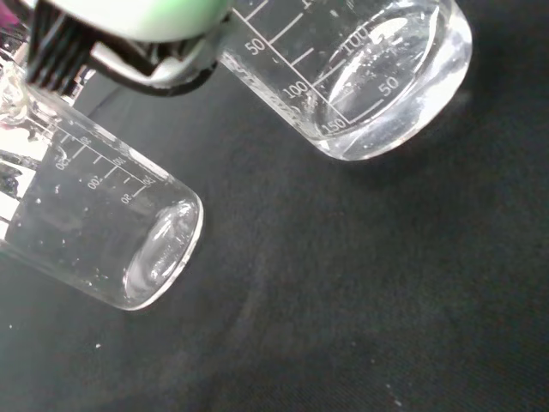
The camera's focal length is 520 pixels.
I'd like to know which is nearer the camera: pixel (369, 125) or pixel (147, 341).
Pixel (369, 125)
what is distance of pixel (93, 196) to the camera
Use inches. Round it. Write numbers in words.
Eight inches
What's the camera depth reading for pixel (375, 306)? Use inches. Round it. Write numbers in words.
Five inches
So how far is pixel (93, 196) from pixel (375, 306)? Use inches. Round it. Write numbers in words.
Five inches
